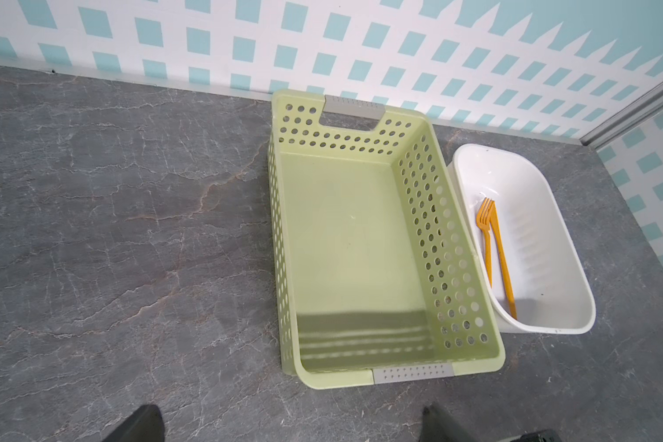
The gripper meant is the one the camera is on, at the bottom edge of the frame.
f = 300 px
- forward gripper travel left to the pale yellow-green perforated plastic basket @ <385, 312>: 8.9 inches
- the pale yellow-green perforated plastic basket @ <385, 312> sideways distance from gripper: right 4.7 inches
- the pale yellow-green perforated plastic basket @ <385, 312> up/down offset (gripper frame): down 5.1 inches
